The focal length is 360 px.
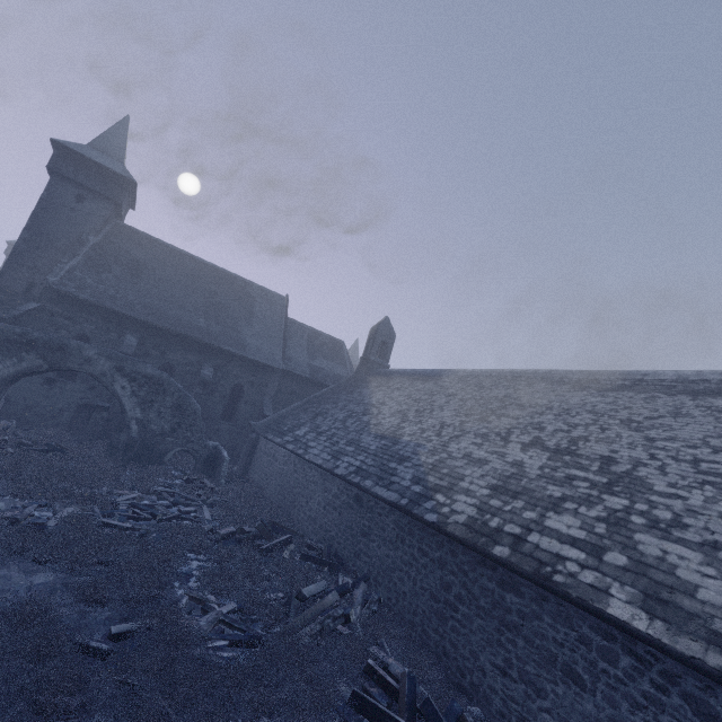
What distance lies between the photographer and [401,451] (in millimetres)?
12898

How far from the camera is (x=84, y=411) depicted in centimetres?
1931

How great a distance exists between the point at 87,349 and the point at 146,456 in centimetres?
547

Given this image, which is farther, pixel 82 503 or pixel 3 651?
pixel 82 503

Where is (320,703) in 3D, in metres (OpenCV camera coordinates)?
(-0.62, 5.34, 5.63)

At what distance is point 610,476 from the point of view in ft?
27.2

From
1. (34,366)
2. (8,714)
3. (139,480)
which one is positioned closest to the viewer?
(8,714)

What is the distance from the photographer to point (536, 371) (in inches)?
605

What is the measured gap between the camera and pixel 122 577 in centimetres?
763

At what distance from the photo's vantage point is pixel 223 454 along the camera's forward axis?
1764cm

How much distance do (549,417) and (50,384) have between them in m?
23.2

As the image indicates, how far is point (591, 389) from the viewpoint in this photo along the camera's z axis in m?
12.6

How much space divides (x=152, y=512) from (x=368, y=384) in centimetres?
1360

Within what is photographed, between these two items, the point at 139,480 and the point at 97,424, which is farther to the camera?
the point at 97,424

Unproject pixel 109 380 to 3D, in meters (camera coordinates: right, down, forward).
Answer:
(-11.35, 0.89, 16.33)

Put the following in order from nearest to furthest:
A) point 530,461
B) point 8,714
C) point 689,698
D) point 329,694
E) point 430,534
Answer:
point 8,714 < point 689,698 < point 329,694 < point 430,534 < point 530,461

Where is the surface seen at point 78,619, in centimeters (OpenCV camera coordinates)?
(-490, 449, 625)

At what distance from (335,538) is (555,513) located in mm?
7212

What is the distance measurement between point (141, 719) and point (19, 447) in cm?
1425

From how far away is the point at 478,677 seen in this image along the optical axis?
6988 mm

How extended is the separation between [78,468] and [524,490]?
15159 millimetres

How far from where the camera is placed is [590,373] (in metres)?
13.5

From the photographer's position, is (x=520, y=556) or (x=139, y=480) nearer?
(x=520, y=556)
